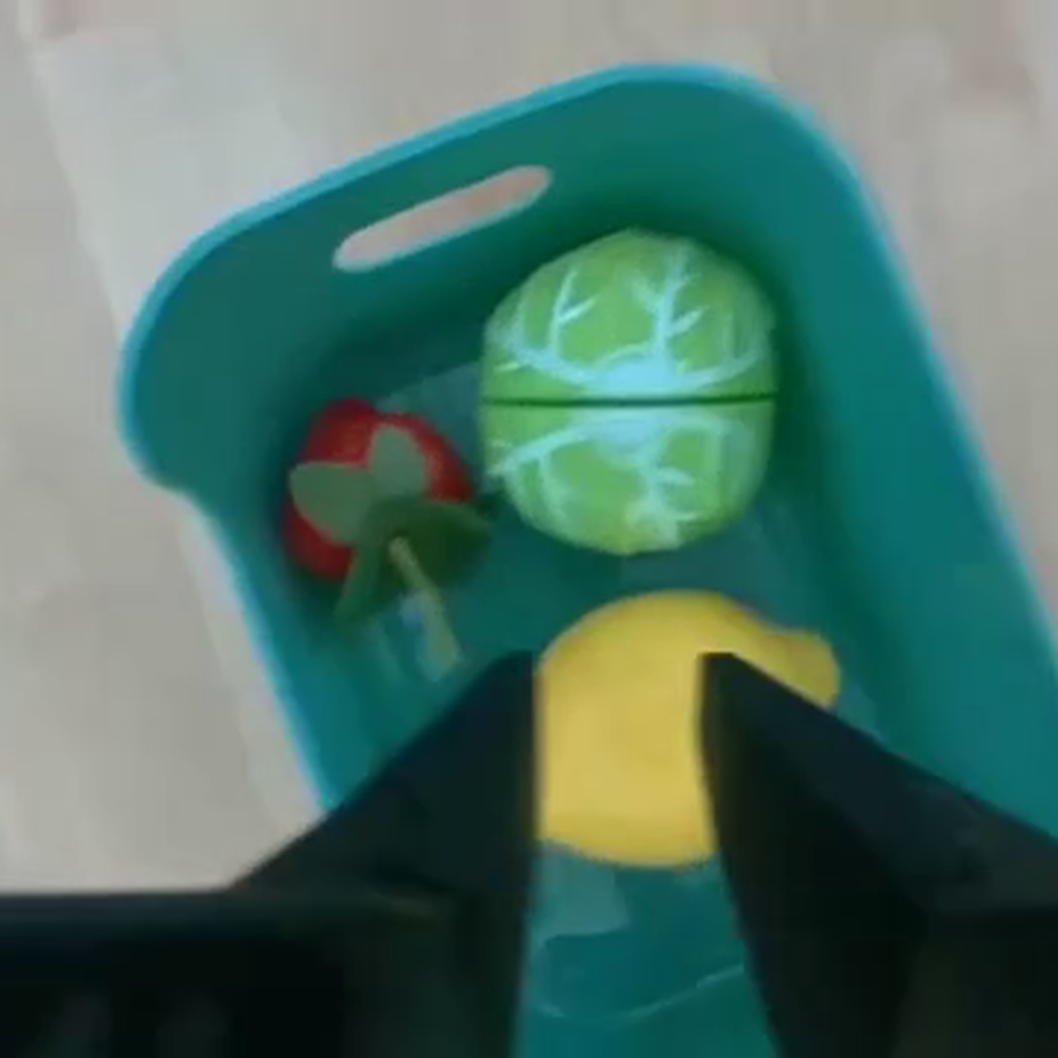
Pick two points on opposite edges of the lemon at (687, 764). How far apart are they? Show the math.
True span ≈ 4.1 cm
Edge pixels: (687, 592), (687, 868)
Span in pixels = 868 − 592 = 276 px
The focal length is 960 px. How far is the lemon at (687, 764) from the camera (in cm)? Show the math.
Distance = focal length × true span ÷ span in pixels = 960 × 4.1 ÷ 276 = 14.3 cm
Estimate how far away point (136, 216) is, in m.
0.186
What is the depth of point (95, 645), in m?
0.182
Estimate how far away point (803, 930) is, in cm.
7.6
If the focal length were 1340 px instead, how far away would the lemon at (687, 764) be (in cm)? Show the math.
Distance = focal length × true span ÷ span in pixels = 1340 × 4.1 ÷ 276 = 19.9 cm
